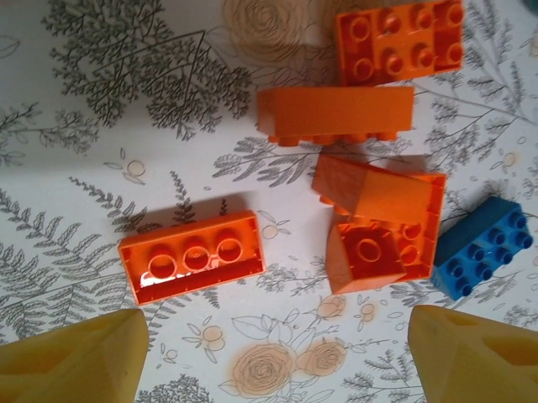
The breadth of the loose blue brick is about 4 centimetres.
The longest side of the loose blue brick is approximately 7 centimetres.
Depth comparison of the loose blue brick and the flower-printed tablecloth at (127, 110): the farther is the loose blue brick.
